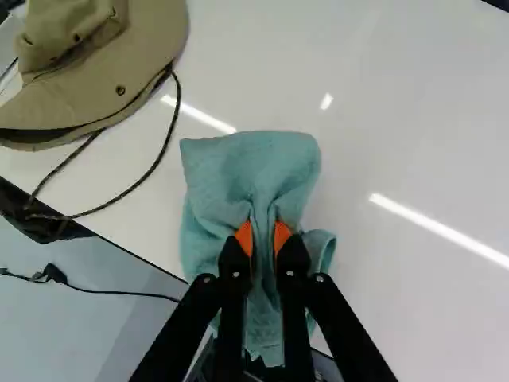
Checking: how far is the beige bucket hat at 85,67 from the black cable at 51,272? 1173 millimetres
